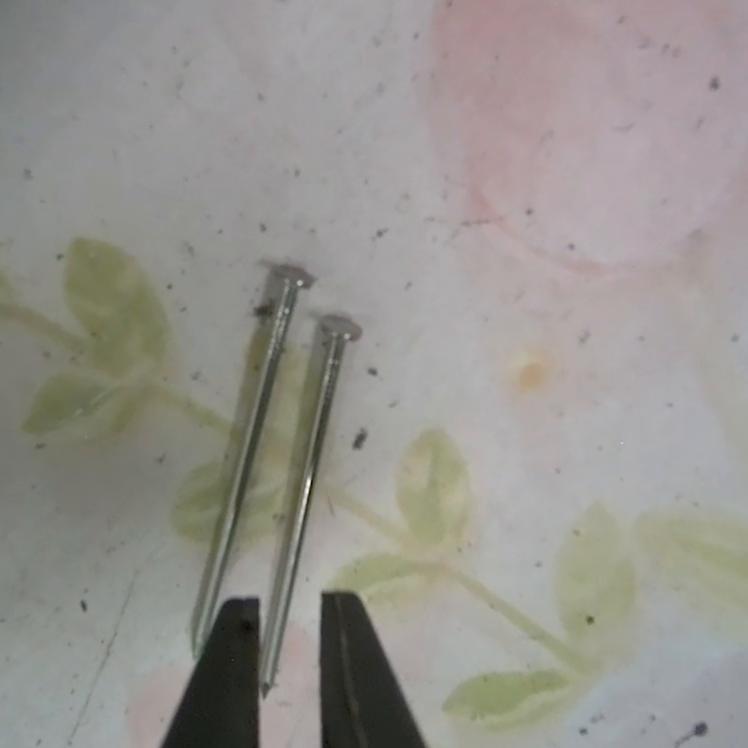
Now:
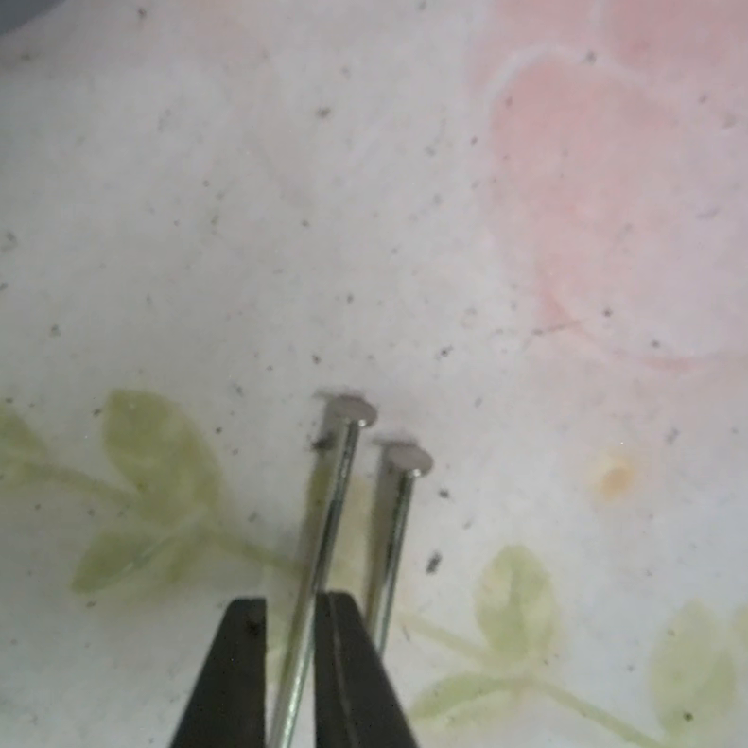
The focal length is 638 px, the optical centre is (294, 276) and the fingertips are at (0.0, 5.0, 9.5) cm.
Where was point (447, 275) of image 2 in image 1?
[386, 160]
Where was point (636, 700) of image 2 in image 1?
[542, 597]
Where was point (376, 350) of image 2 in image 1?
[318, 225]
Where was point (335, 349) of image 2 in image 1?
[280, 220]
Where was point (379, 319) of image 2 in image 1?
[322, 195]
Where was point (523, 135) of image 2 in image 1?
[460, 36]
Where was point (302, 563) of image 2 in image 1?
[238, 425]
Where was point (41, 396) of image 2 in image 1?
[9, 236]
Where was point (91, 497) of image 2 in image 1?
[47, 340]
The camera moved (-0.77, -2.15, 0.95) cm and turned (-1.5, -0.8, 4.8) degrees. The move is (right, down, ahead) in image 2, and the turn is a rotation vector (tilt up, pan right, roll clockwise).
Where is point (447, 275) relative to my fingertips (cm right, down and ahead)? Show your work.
Same point in image 1: (386, 160)
Lens distortion: small
Corrected for the turn = (386, 160) rotated by (1.5, 0.8, -4.8) degrees = (385, 135)
Shift in y = 135 − 275 = -140 px
Pixels from centre = 135 − 276 = -141 px
Depth = (focal length × move down − pixels from centre × move ahead) / shift = (638 × (-2.15) − (-141) × 0.95) / (-140) = (-1371.7 − (-133.95)) / (-140) = -1237.75 / (-140) = 8.8 cm
Right of the camera = (x − centre x) × depth / focal length = (447 − 294) × 8.8 / 638 = 2.1 cm
Down from the camera = (y − centre y) × depth / focal length = (275 − 276) × 8.8 / 638 = 0.0 cm
From the fingertips = (right, down, depth) − fingertips = (2.1, 0.0, 8.8) − (0.0, 5.0, 9.5) = (2.1, -5.0, -0.7) cm
If I closed now, would that point be between the fingertips? no
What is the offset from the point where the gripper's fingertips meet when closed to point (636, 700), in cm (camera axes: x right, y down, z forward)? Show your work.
Same point in image 1: (542, 597)
Lens distortion: small
Corrected for the turn = (542, 597) rotated by (1.5, 0.8, -4.8) degrees = (574, 556)
Shift in y = 556 − 700 = -144 px
Pixels from centre = 556 − 276 = 280 px
Depth = (focal length × move down − pixels from centre × move ahead) / shift = (638 × (-2.15) − 280 × 0.95) / (-144) = (-1371.7 − 266) / (-144) = -1637.7 / (-144) = 11.4 cm
Right of the camera ≈ 6.1 cm
Down from the camera ≈ 7.1 cm
From the fingertips = (right, down, depth) − fingertips = (6.1, 7.1, 11.4) − (0.0, 5.0, 9.5) = (6.1, 2.1, 1.9) cm
If I closed now, would that point be between the fingertips? no
